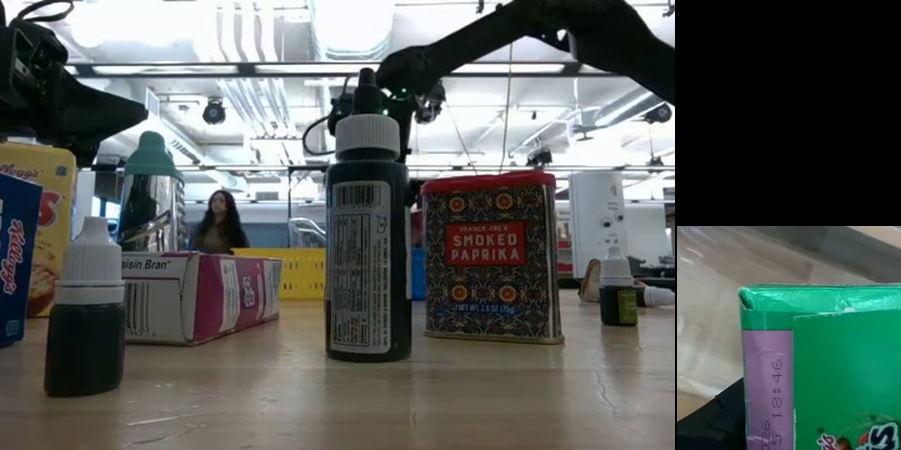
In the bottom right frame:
**Pick the farther one: the green carton at (834, 383) or pixel (805, 274).**
pixel (805, 274)

**What's the length of the vector from the green carton at (834, 383) to pixel (719, 306)? [inches] Leave out the unit.**
5.9

**Is pixel (815, 256) set back farther from the camera than pixel (821, 315)?**
yep

